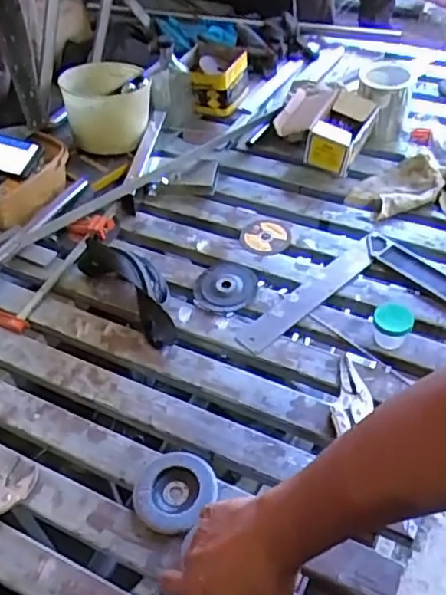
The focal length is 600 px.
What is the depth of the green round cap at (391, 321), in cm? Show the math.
Edges: (372, 319), (414, 319)
Actual span ≈ 5.5 cm
Span in pixels = 414 − 372 = 42 px
Distance = focal length × actual span ÷ span in pixels = 600 × 5.5 ÷ 42 = 78.6 cm
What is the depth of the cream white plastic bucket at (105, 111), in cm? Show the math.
Edges: (102, 61), (102, 155)
Actual span ≈ 17.5 cm
Span in pixels = 155 − 61 = 94 px
Distance = focal length × actual span ÷ span in pixels = 600 × 17.5 ÷ 94 = 111.7 cm
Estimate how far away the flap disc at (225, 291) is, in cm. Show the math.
Edges: (192, 289), (258, 289)
Actual span ≈ 9.9 cm
Span in pixels = 258 − 192 = 66 px
Distance = focal length × actual span ÷ span in pixels = 600 × 9.9 ÷ 66 = 90.0 cm
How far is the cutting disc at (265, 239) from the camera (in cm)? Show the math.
Edges: (239, 236), (292, 236)
Actual span ≈ 8.6 cm
Span in pixels = 292 − 239 = 53 px
Distance = focal length × actual span ÷ span in pixels = 600 × 8.6 ÷ 53 = 97.4 cm
